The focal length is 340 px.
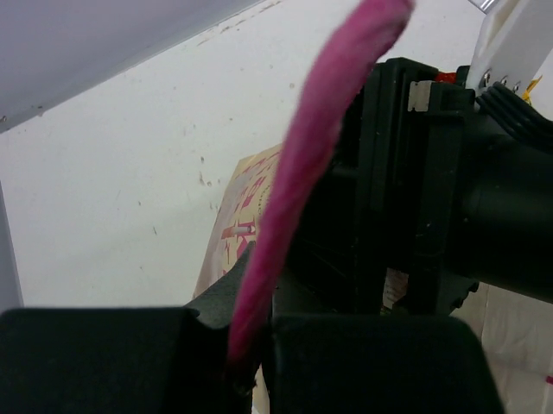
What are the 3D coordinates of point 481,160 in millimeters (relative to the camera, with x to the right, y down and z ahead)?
(67, -16, 112)

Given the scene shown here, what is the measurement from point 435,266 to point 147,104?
19.72 inches

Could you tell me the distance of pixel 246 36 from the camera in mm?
505

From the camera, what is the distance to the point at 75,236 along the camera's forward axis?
0.474 meters

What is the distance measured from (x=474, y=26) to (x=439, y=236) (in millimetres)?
473

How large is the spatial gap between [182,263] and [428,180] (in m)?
0.382

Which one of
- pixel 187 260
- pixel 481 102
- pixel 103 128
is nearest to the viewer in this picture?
pixel 481 102

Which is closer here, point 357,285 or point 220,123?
point 357,285

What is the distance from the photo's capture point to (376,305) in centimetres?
13.3

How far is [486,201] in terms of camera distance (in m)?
0.106

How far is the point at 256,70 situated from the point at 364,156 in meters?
0.421

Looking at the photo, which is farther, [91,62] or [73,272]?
[91,62]

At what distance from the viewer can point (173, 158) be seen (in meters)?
0.477

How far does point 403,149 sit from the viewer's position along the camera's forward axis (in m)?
0.113

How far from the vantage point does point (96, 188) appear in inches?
19.16

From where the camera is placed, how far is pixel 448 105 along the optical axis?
10.3 centimetres

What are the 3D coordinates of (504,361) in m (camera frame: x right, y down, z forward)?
(0.233, 0.159, 0.348)
